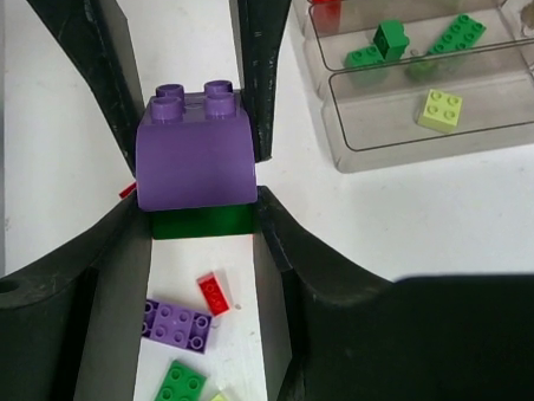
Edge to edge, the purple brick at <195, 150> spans 3 cm.
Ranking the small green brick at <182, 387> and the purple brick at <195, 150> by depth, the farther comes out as the small green brick.
